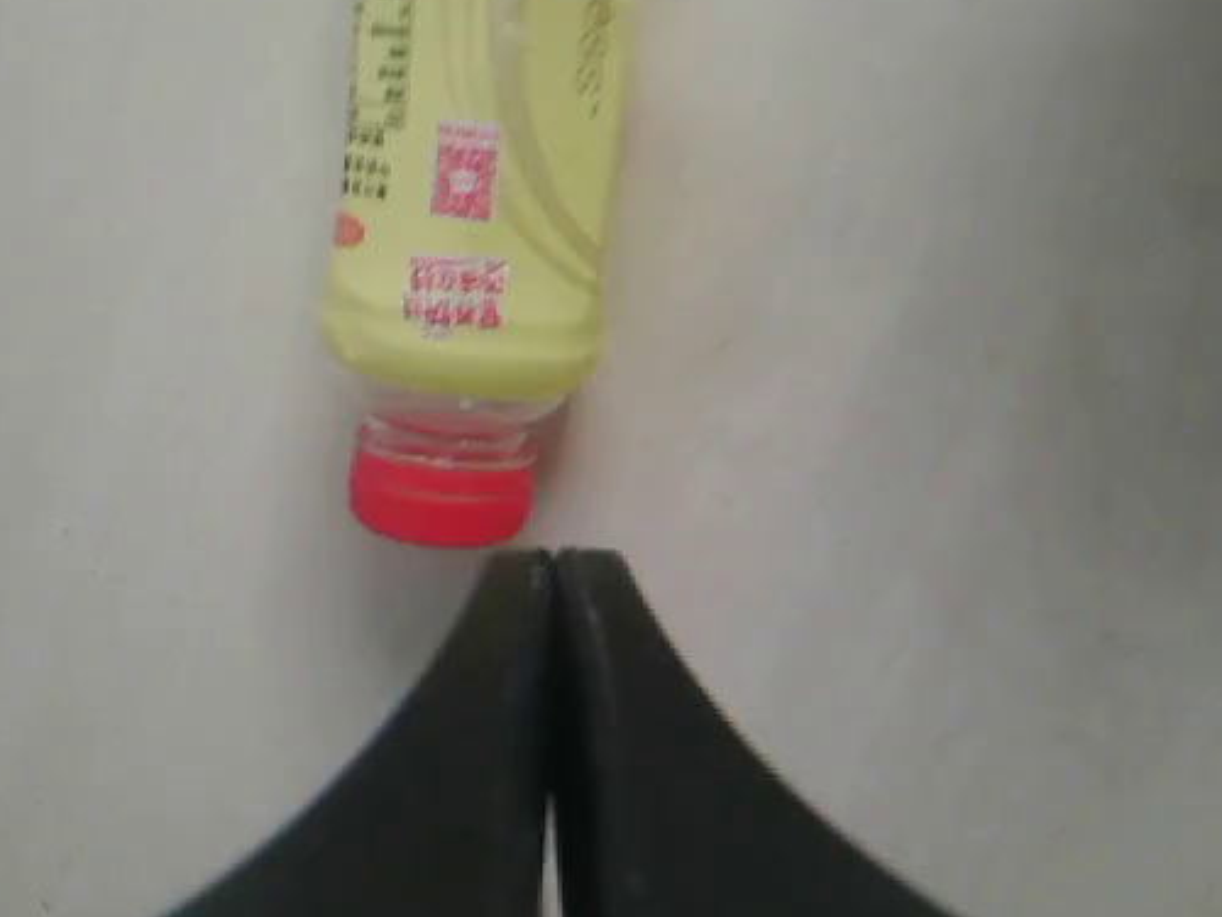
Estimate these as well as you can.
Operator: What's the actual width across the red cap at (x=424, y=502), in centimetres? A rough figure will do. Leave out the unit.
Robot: 2
